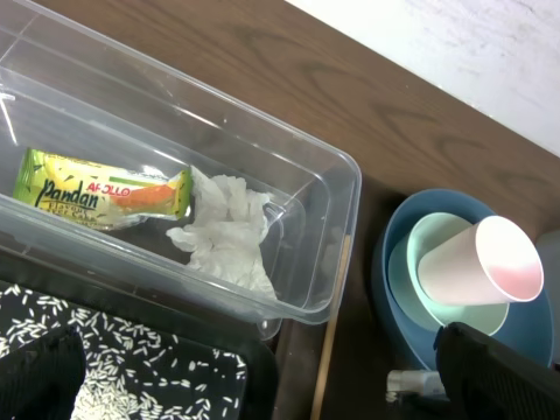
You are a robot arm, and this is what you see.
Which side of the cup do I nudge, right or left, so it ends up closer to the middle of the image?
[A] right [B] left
[A] right
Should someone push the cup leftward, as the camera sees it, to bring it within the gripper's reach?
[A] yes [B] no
[A] yes
